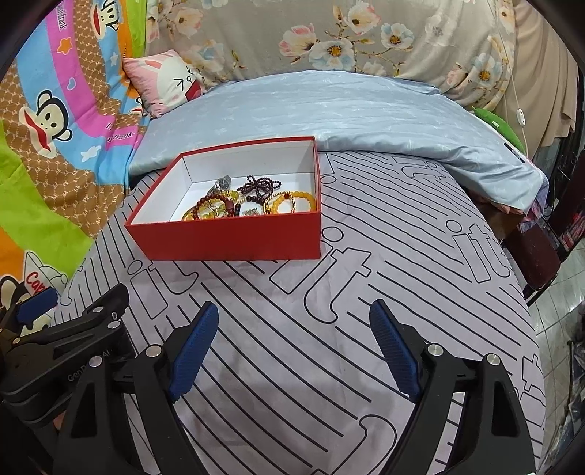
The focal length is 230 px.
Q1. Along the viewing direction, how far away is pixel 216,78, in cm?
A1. It's about 87.2 cm away.

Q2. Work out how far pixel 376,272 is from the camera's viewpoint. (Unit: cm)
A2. Approximately 22.4 cm.

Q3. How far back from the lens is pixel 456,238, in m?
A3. I'd say 0.240 m.

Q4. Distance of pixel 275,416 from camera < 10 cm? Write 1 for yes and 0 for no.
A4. 0

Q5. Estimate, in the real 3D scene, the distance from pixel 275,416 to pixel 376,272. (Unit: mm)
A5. I get 169 mm.

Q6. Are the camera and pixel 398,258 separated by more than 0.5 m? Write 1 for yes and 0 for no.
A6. 0

